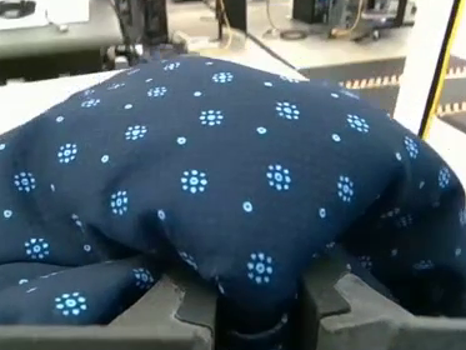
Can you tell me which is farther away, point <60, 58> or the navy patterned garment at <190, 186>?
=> As for point <60, 58> and the navy patterned garment at <190, 186>, the farther away is point <60, 58>.
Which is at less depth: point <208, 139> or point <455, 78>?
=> Of point <208, 139> and point <455, 78>, the shallower in depth is point <208, 139>.
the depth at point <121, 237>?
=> The distance between the lens and point <121, 237> is 8.1 cm.
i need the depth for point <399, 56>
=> In this image, the depth of point <399, 56> is roughly 353.3 cm.
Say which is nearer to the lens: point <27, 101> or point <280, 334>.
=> Between point <27, 101> and point <280, 334>, the lens is nearest to point <280, 334>.
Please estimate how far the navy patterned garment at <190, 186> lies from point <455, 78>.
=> The straight-line distance between the navy patterned garment at <190, 186> and point <455, 78> is 359.5 cm.
